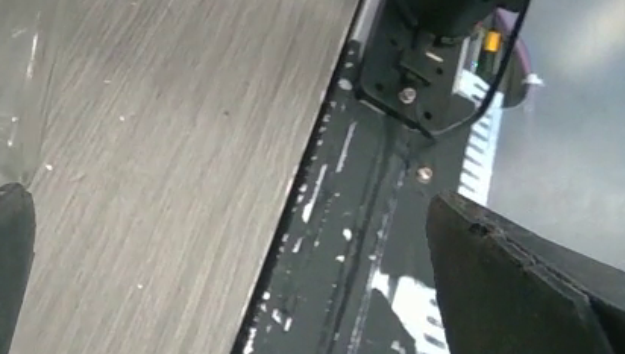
Prompt: quick q: the spot at [147, 295] farther from cam than the spot at [536, 219]? Format: JSON
Response: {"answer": false}

Prompt: Answer this for the image: the spot at [266, 66] closer to the camera than the spot at [448, 315]? Format: JSON
Response: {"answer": false}

Prompt: If you measured straight from the spot at [208, 287] to the spot at [536, 219] with a ruler, what would you get (cm)? Format: JSON
Response: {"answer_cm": 25.1}

Prompt: In this picture, how far from the camera is the spot at [566, 99] (cm)? Format: JSON
Response: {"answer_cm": 54.4}

Prompt: What's the distance to the spot at [208, 287] from the camera position (cm)? Format: JSON
Response: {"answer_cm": 35.3}

Prompt: The spot at [525, 126] is how far from the camera (cm)? Format: JSON
Response: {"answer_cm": 51.0}

Prompt: If you stretched a string from the spot at [566, 99] straight to the spot at [147, 295], how long would it be (cm)? Format: JSON
Response: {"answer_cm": 37.5}

